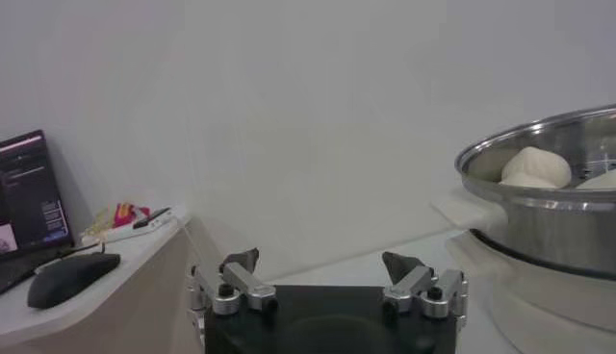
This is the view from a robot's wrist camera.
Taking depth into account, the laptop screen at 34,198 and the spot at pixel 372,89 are 72.4 centimeters apart.
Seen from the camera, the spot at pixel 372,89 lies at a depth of 60.6 centimeters.
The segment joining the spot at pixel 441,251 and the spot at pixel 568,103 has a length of 36.6 centimeters.
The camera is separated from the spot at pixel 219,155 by 64.3 centimeters.
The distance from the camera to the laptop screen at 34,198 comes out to 64.9 centimeters.
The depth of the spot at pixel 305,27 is 58.5 centimeters.
